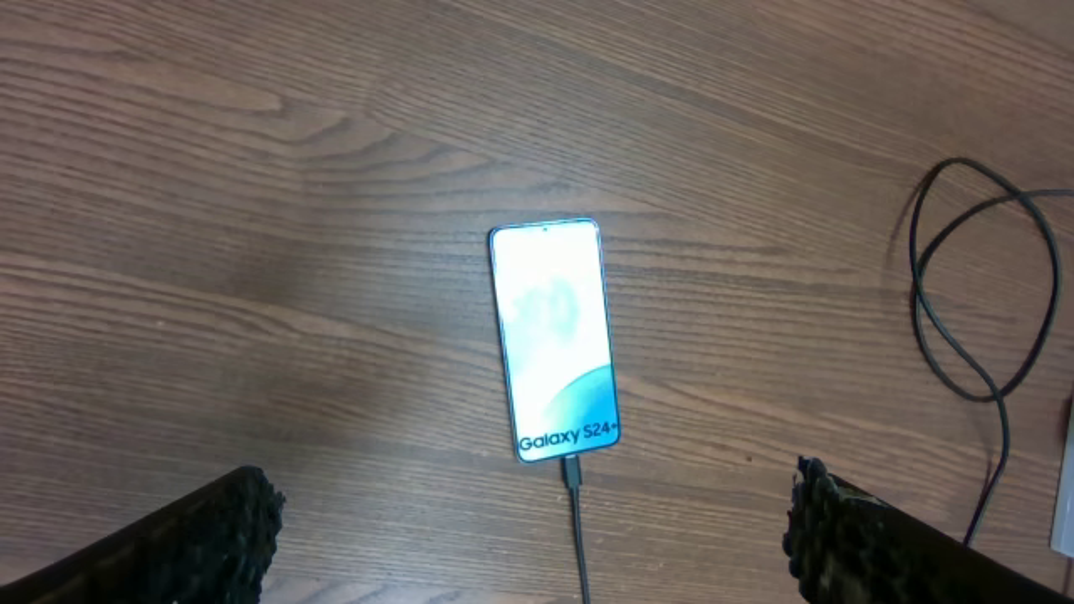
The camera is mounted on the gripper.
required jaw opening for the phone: 3 in
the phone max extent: 6 in
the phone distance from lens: 14 in
